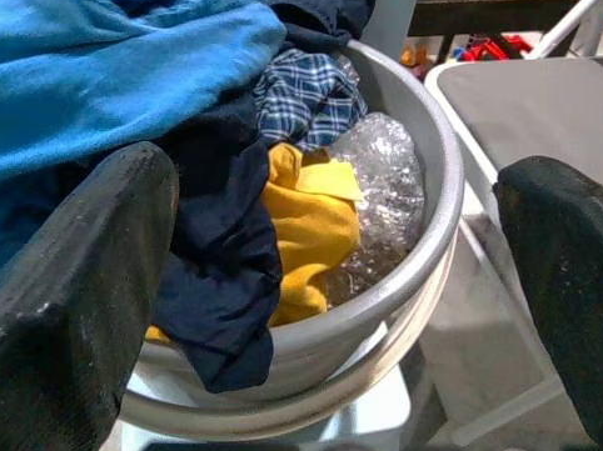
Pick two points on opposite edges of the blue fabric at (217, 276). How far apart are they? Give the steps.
Actual size ≈ 14.6 cm
Endpoints: (215, 391), (221, 103)
Size in the image = √((221 − 215)² + (391 − 103)²) = 288 px
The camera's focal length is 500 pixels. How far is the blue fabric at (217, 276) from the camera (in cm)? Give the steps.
Distance from the camera = focal length × actual size ÷ size in the image = 500 × 14.6 ÷ 288 = 25.3 cm
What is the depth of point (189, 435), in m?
0.341
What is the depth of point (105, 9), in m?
0.262
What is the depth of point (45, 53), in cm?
25.1
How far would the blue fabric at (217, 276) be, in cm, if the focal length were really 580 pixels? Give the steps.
Distance from the camera = focal length × actual size ÷ size in the image = 580 × 14.6 ÷ 288 = 29.4 cm
